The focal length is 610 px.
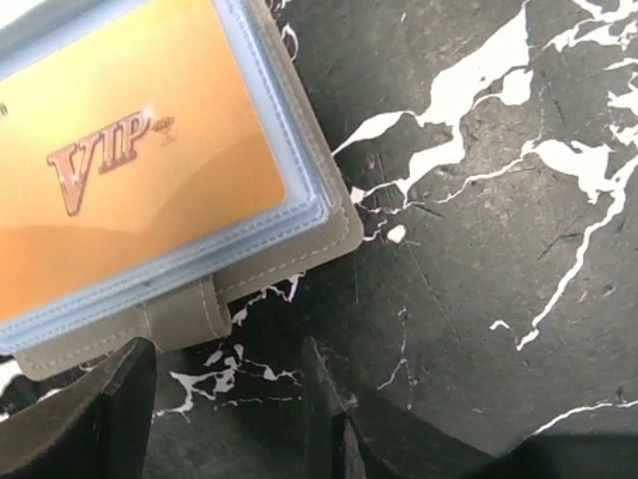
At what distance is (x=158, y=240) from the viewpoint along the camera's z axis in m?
0.140

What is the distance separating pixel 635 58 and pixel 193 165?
102 millimetres

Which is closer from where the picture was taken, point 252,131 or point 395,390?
point 252,131

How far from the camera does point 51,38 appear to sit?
142 mm

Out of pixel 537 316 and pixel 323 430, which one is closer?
pixel 323 430

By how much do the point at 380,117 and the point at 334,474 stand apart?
0.289 ft

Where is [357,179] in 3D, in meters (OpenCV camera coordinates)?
(0.009, -0.015, 0.155)

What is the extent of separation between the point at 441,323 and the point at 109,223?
87 millimetres

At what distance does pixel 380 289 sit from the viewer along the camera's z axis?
0.160m

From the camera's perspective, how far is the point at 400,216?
0.156 meters

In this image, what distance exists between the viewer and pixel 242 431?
0.171 m

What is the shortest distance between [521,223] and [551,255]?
1.1 cm

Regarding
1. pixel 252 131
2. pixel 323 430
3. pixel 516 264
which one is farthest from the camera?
pixel 516 264

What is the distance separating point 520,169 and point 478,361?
5.0cm

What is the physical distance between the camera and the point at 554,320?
0.522 ft

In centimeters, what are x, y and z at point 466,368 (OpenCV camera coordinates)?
(3.8, 3.4, 16.3)

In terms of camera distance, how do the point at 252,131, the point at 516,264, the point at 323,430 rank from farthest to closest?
the point at 516,264 → the point at 252,131 → the point at 323,430

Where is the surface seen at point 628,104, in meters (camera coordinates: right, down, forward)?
(0.070, -0.030, 0.148)

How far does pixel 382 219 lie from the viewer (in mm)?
157

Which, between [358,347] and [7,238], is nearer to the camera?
[7,238]

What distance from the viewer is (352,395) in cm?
10.2

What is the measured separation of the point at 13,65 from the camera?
144 millimetres
